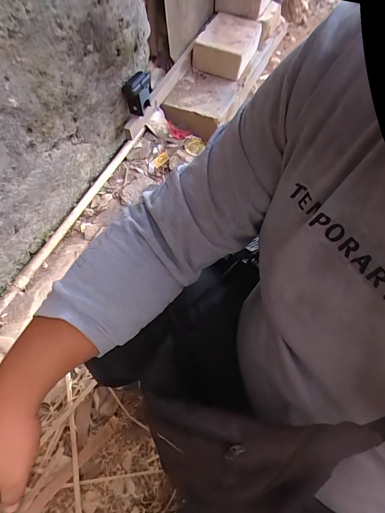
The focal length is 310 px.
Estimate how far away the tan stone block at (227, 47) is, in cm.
135.7
